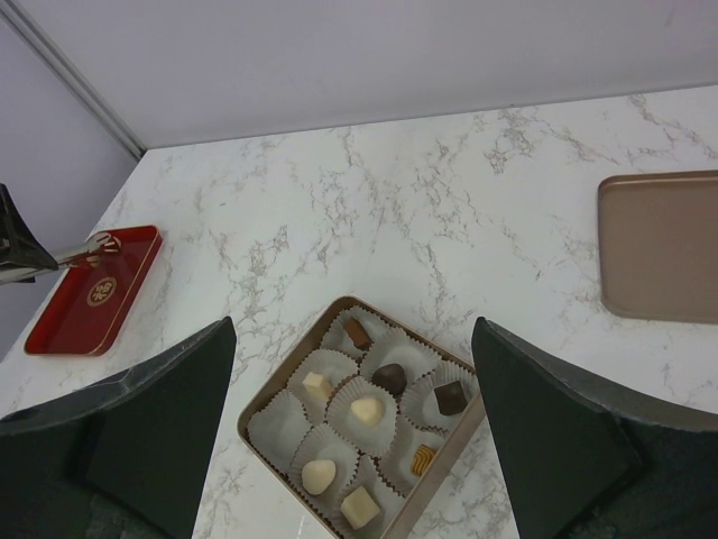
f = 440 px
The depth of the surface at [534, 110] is sixty-three centimetres.
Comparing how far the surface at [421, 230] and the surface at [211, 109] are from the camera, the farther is the surface at [211, 109].
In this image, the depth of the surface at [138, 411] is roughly nine centimetres.
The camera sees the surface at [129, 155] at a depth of ninety-seven centimetres.
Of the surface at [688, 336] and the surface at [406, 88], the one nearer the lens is the surface at [688, 336].
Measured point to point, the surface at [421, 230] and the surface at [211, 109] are fifty-one centimetres apart.
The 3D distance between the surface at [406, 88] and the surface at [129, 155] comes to sixty-five centimetres.
